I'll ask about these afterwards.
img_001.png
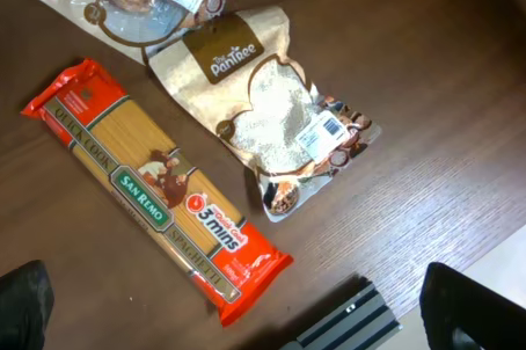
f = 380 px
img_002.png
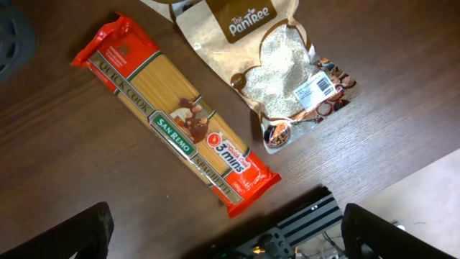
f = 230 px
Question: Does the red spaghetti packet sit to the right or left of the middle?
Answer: left

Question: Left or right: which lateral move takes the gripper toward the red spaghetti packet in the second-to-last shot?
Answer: left

